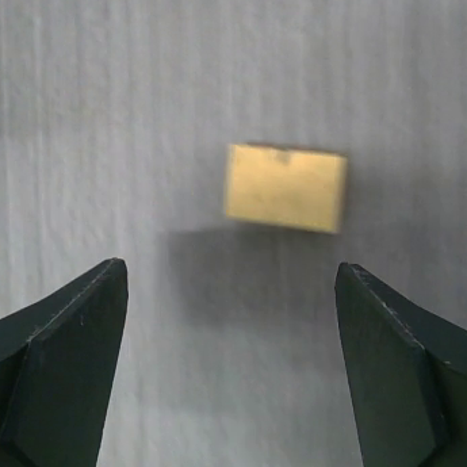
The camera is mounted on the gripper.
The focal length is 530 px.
**I need the distance from the fingertips to the tan block. Report lengths in metres. A rough figure will do. Reply in plain English.**
About 0.03 m.

